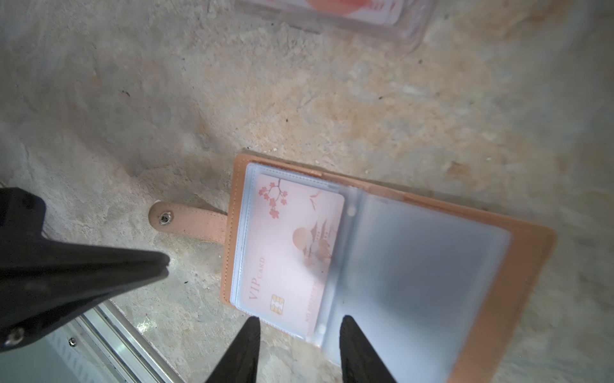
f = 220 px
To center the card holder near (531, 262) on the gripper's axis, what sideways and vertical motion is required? It's 10.6 cm right and 2.1 cm up.
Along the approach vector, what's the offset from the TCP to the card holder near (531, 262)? Still 1.5 cm.
